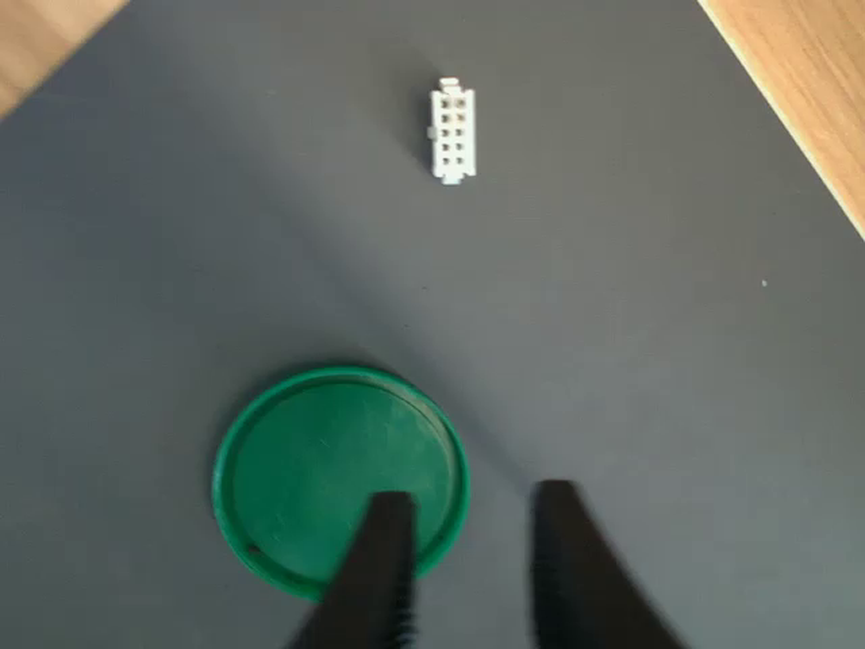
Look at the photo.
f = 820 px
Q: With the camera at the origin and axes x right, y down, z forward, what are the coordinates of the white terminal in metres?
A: (0.005, -0.060, 0.254)
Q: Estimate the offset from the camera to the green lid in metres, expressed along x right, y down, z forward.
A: (-0.034, 0.037, 0.277)
